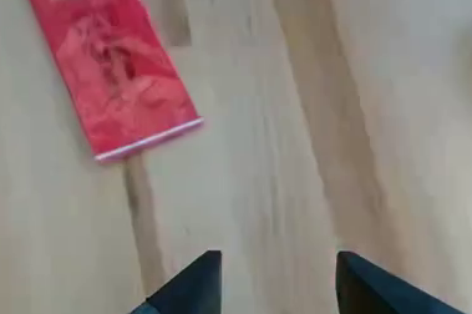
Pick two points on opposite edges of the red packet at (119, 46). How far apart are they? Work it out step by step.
True size ≈ 4.5 cm
Opposite edges: (59, 72), (155, 32)
Apparent size = √((155 - 59)² + (72 - 32)²) = 104 px
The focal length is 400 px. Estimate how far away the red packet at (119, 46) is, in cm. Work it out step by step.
Depth = focal length · true size / apparent size = 400 · 4.5 / 104 = 17.3 cm
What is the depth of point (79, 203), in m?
0.17
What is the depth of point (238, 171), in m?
0.18
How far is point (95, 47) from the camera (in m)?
0.18
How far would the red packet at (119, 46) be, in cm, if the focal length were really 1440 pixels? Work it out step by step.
Depth = focal length · true size / apparent size = 1440 · 4.5 / 104 = 62.3 cm
